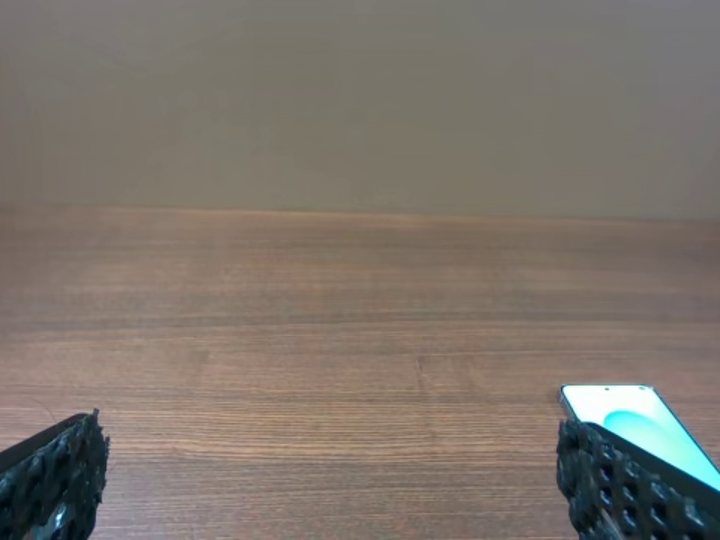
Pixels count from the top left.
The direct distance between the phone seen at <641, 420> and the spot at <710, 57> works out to 0.471 m.
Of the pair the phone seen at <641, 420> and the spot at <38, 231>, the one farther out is the spot at <38, 231>.
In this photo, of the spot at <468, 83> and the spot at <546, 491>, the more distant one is the spot at <468, 83>.
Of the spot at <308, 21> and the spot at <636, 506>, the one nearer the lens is the spot at <636, 506>.
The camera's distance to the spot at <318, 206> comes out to 0.633 m.
